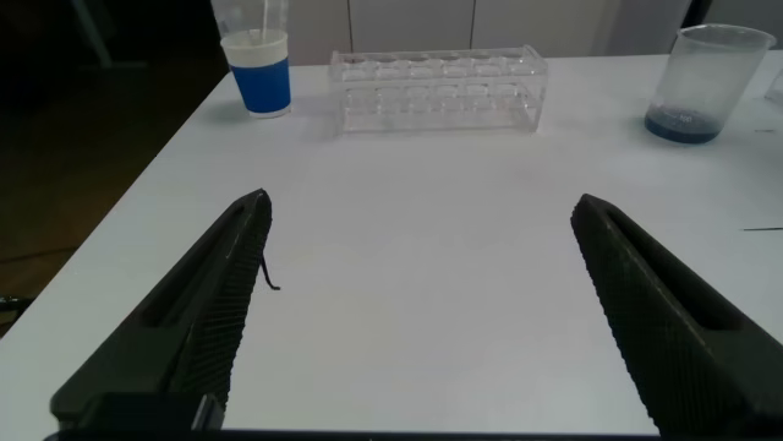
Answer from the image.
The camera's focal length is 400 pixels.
Query: What width must the gripper clear to close on the blue paper cup located at (253, 48), in centimeters? Tell me briefly.
Result: 6.3 cm
Query: What is the true length of the blue paper cup located at (253, 48), not its size in pixels, in centimeters? Tell me briefly.
Result: Around 10.0 cm, longest side.
